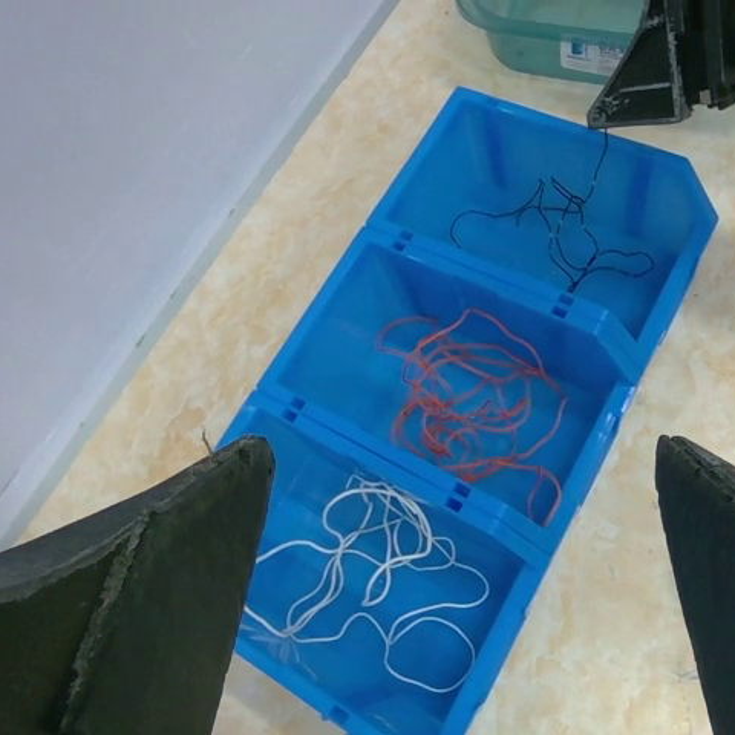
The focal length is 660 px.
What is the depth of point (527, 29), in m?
0.617
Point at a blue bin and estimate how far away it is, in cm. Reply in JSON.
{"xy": [501, 164], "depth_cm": 61.0}
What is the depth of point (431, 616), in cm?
50.5
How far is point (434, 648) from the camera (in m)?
0.494
